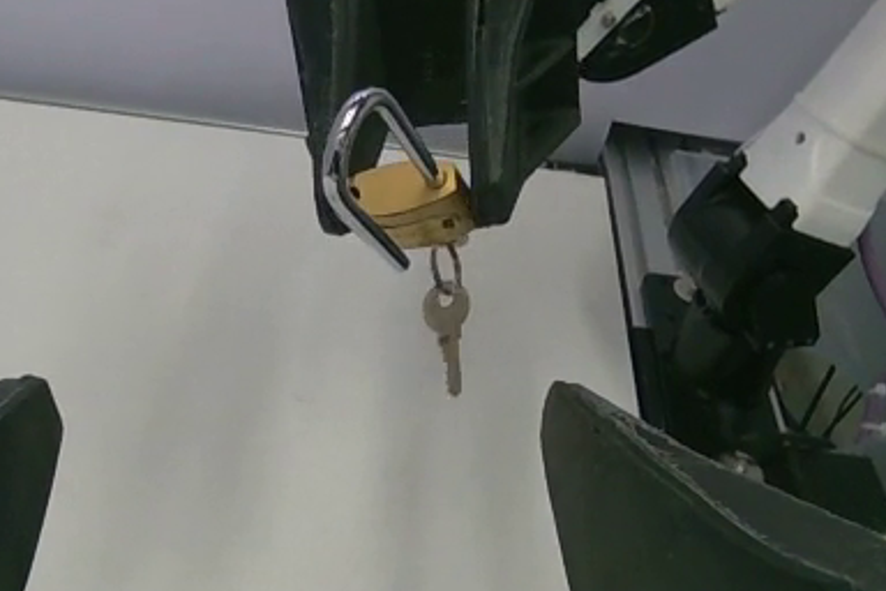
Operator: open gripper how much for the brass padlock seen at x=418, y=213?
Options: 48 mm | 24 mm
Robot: 24 mm
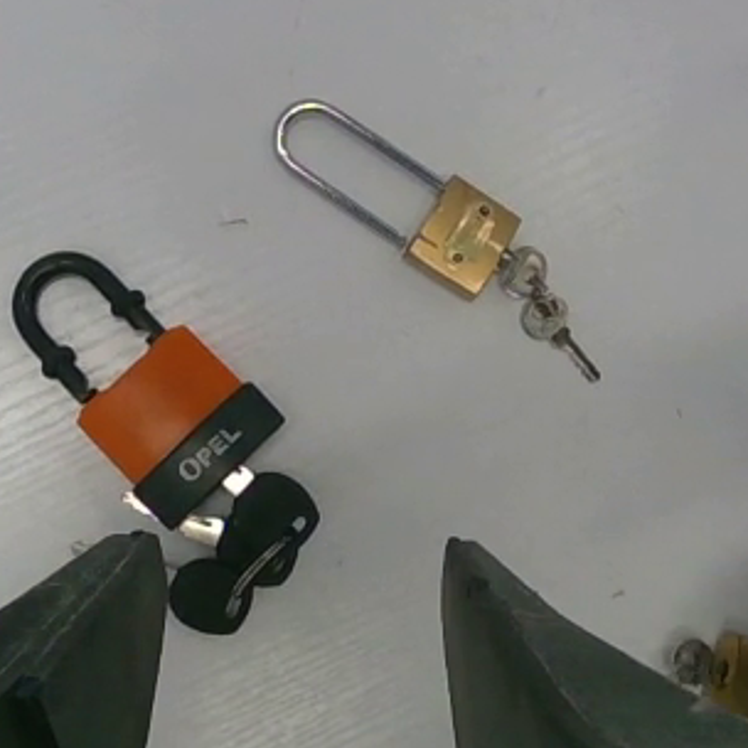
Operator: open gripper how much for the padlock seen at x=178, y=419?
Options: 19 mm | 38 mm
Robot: 38 mm
